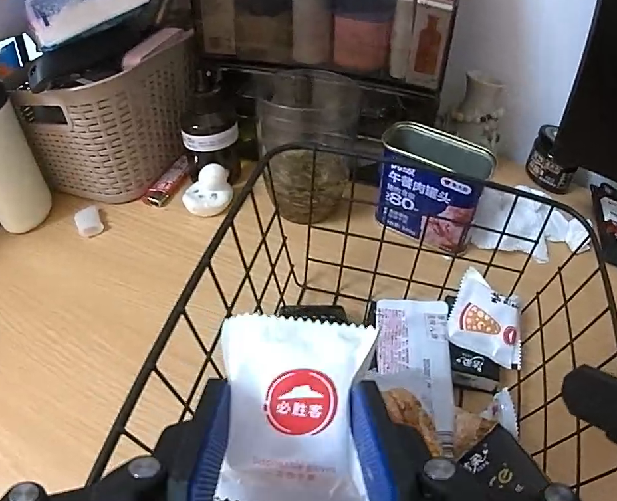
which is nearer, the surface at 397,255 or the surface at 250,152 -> the surface at 397,255
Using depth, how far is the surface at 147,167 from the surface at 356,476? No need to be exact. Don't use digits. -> thirty-six centimetres
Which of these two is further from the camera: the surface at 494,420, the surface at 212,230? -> the surface at 212,230
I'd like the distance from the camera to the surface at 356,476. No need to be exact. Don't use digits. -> eleven centimetres
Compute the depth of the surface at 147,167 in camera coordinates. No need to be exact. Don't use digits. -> thirty-eight centimetres
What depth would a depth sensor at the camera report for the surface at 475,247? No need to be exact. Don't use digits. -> thirty-six centimetres
